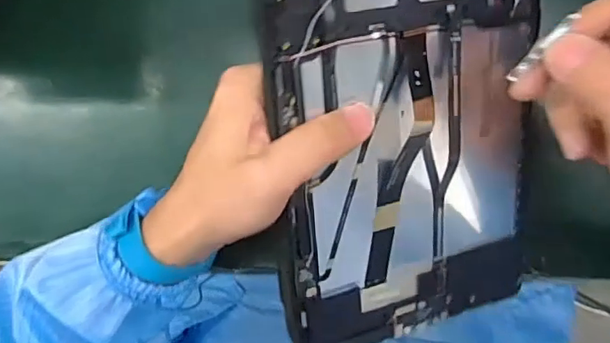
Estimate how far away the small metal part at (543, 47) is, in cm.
23.0
